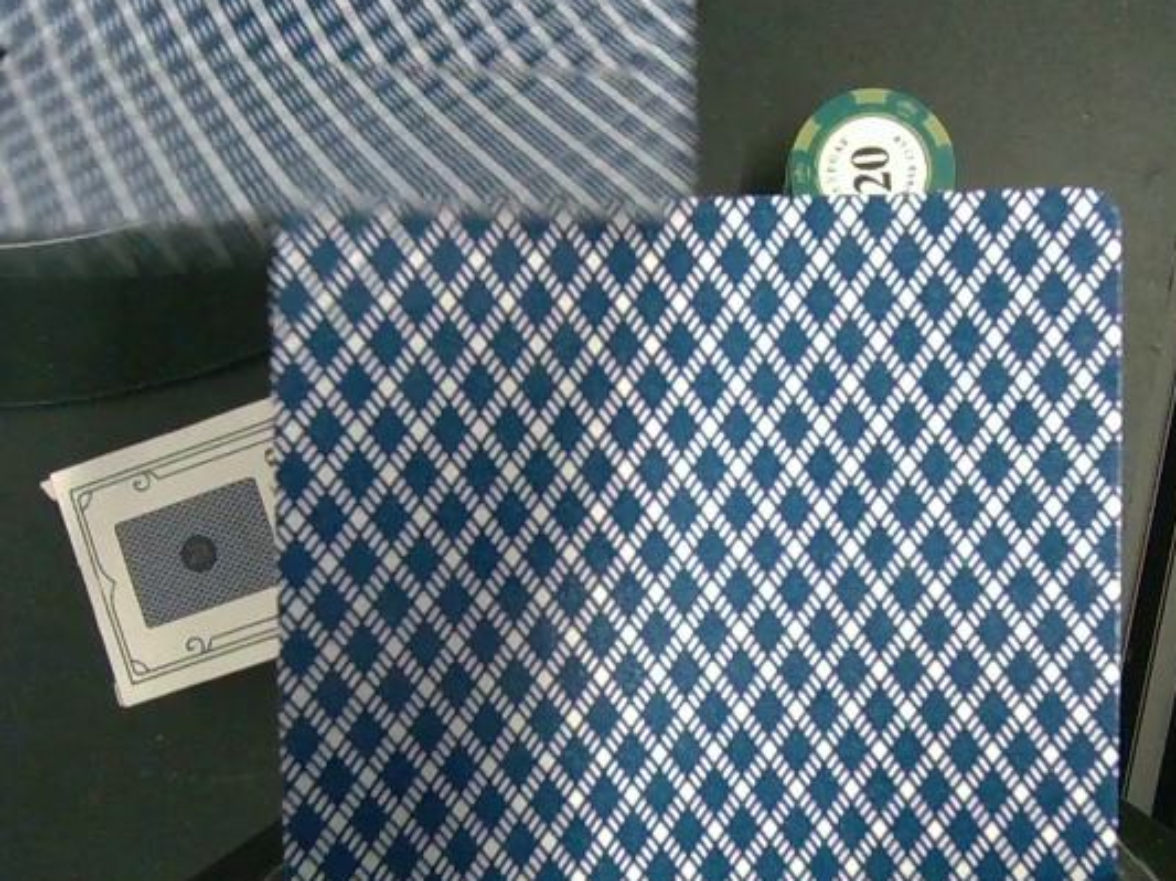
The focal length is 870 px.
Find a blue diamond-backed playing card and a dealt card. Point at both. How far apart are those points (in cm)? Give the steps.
Blue diamond-backed playing card: pixel (698, 524), depth ≈ 6.2 cm
Dealt card: pixel (168, 517), depth ≈ 22.2 cm
Gap across the image ≈ 13.9 cm
Depth gap = 22.2 - 6.2 = 16.0 cm
Distance = √(gap across the image² + depth gap²) = √(13.9² + 16.0²) = 21.2 cm
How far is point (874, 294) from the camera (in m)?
0.062
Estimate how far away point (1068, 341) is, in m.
0.063
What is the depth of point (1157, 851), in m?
0.067
